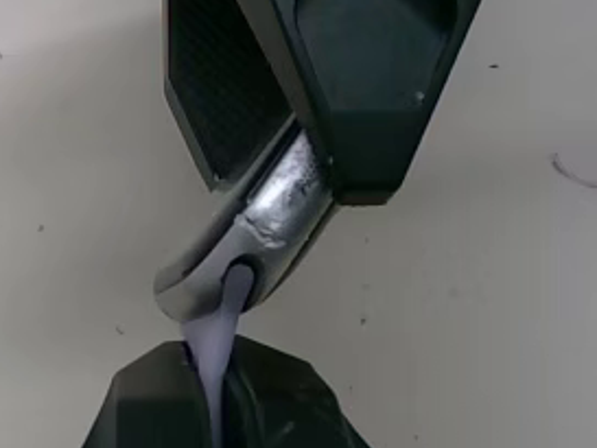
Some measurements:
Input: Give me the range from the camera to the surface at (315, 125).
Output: 8.3 centimeters
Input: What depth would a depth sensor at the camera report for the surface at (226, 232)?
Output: 8.1 centimeters
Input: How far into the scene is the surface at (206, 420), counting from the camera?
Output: 7.4 centimeters
